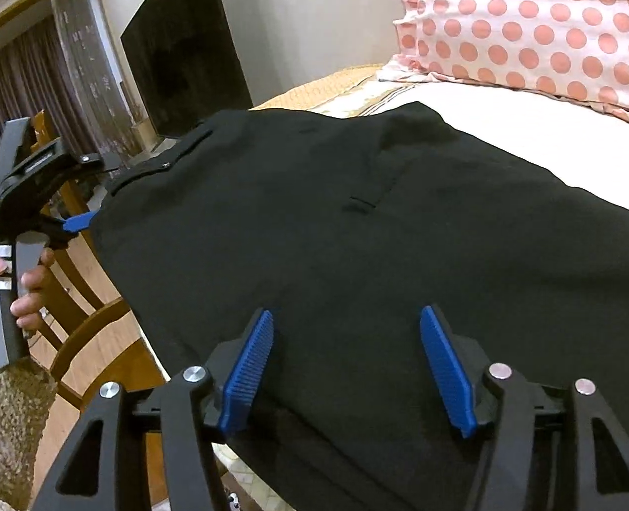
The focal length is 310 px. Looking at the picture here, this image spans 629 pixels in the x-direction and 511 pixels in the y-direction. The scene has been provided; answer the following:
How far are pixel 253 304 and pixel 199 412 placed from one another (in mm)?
83

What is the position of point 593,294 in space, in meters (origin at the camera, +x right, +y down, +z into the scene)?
(0.122, 0.020, 0.093)

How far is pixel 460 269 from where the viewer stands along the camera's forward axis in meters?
0.126

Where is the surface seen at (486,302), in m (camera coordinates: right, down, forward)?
(0.071, 0.021, 0.113)

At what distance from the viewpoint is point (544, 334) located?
94mm

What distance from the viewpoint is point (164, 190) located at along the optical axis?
0.799 feet

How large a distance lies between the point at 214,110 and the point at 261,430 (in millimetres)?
986

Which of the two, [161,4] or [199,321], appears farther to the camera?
[161,4]

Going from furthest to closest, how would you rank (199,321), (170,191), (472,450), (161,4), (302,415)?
(161,4) > (170,191) > (199,321) > (302,415) > (472,450)

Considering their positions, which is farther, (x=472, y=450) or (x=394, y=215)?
(x=394, y=215)

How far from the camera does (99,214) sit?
23.1 cm

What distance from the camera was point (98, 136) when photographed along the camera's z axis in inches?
83.28

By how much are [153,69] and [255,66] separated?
23.39 inches

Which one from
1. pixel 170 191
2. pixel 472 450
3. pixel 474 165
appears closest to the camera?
pixel 472 450

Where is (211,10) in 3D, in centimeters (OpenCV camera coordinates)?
(-28.8, -61.5, 57.2)

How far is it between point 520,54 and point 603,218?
0.293m

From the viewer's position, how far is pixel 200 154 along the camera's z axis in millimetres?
270

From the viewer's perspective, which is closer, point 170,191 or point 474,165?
point 474,165

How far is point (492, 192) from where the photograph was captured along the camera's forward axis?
0.146 m

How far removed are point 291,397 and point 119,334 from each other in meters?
1.191

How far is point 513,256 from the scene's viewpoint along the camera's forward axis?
0.119 meters

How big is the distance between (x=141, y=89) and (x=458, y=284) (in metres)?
1.795

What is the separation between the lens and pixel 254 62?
2.772ft
